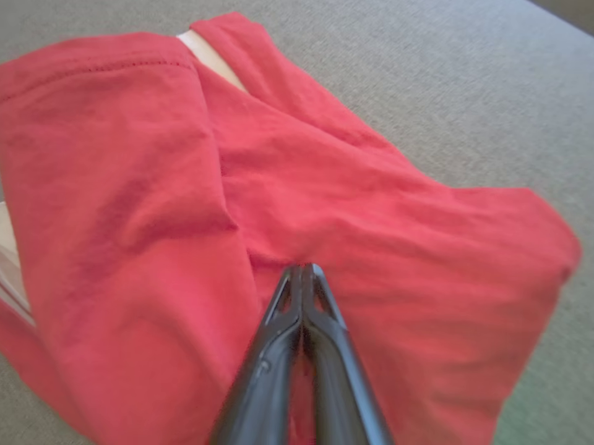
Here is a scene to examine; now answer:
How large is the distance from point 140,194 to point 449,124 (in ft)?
0.479

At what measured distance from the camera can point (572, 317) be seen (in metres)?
0.112

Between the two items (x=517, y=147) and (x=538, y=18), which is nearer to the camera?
(x=517, y=147)

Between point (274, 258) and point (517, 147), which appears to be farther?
point (517, 147)

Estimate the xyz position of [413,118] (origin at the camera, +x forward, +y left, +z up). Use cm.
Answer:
(16.0, -6.0, 5.3)

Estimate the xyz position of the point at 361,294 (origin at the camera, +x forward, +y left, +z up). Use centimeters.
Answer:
(10.6, -2.3, -2.6)

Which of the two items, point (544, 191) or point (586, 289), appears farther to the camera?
point (544, 191)

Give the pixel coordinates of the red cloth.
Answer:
[148,185]

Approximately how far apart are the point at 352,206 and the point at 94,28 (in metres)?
0.237

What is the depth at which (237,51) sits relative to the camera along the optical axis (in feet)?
0.513

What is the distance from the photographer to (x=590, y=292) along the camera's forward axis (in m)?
0.116

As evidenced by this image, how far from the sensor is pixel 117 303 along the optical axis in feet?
0.316

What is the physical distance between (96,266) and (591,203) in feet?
0.666

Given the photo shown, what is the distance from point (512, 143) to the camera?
15.0 centimetres

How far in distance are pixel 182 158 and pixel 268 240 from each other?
0.043m

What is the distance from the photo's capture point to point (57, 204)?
0.351 feet

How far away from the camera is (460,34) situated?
19.0cm

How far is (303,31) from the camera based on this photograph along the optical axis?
0.198 metres
